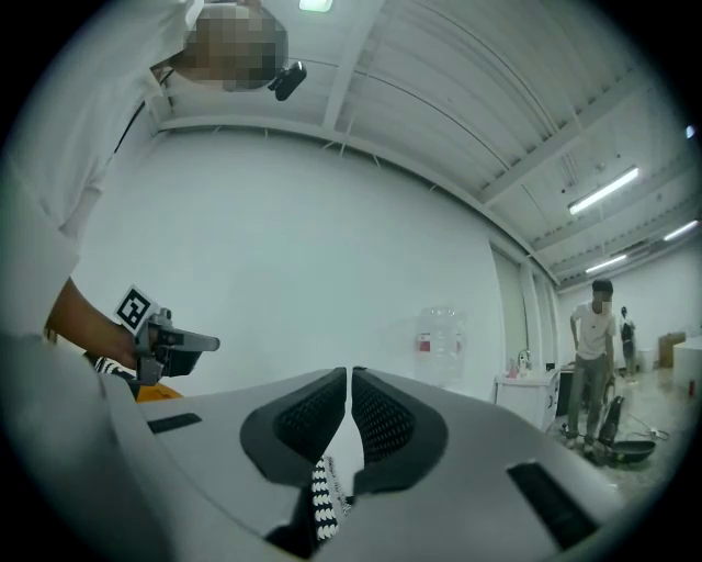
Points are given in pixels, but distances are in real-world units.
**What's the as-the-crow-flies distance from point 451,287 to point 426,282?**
Roughly 1.0 feet.

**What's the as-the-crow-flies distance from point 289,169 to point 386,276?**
Roughly 3.8 feet.

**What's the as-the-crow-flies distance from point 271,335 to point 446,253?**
Roughly 5.2 feet.

